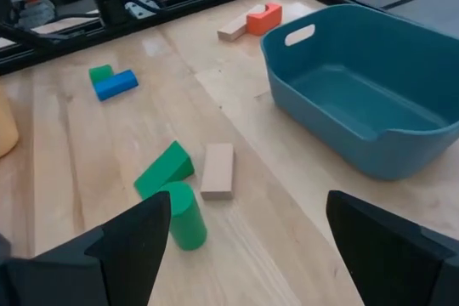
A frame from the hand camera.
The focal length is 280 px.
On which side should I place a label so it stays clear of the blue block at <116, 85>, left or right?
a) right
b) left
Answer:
a) right
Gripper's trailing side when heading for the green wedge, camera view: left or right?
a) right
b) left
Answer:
a) right
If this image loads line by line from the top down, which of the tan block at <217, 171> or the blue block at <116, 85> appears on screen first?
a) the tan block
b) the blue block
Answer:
b) the blue block
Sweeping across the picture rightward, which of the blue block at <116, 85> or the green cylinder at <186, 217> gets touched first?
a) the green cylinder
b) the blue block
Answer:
b) the blue block
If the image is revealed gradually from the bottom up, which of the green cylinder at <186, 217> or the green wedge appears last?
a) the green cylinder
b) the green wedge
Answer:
b) the green wedge
